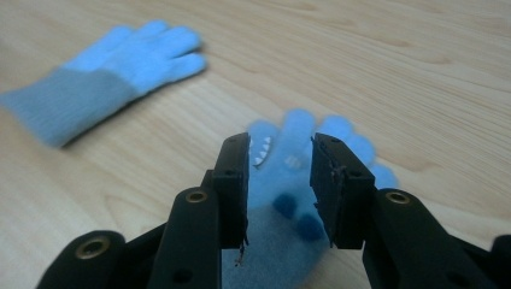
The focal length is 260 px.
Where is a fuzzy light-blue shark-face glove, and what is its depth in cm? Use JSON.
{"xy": [142, 58], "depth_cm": 18.9}
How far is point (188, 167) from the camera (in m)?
0.160
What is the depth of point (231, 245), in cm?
7.9
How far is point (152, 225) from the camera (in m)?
0.144
